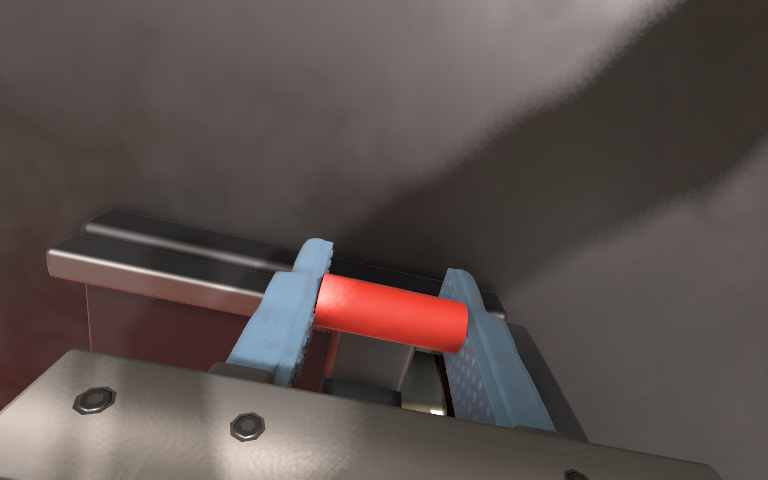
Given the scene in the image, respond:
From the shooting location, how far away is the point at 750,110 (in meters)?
0.18

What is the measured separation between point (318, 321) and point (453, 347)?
4.0 cm

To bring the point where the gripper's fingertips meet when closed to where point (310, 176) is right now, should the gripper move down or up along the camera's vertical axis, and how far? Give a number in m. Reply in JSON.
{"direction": "up", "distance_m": 0.047}

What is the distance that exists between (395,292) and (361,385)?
4.8cm

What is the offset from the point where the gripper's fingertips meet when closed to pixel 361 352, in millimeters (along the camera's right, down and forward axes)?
(-9, 26, -15)

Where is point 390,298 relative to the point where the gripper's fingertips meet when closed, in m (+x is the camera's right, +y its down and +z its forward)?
(0.001, 0.003, -0.039)

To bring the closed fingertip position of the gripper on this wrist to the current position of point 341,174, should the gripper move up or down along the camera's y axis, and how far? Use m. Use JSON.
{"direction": "up", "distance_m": 0.048}

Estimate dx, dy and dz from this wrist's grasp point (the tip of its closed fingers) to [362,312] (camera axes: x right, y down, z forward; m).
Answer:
(-0.007, 0.006, -0.042)

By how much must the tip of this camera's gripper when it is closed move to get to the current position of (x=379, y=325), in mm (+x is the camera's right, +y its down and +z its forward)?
(-2, 10, -41)

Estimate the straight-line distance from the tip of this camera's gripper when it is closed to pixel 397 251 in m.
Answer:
0.06

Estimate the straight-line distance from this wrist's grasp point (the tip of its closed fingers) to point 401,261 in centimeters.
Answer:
6.6

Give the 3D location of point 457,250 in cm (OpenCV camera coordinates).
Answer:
(4.1, 0.6, 21.4)

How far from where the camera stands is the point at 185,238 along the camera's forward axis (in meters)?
0.19

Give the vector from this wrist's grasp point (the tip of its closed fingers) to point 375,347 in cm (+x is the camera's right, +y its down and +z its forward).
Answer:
(-0.4, 2.4, -1.6)

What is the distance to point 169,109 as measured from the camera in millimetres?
185

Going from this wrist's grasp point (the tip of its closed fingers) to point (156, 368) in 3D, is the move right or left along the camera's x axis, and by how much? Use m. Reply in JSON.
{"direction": "left", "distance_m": 0.036}

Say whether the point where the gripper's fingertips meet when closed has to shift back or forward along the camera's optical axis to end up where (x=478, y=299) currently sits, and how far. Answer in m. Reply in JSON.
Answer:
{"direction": "back", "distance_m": 0.020}

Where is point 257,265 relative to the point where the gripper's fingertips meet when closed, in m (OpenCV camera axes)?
(-0.064, -0.002, 0.039)

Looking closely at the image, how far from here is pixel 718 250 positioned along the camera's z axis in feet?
0.70
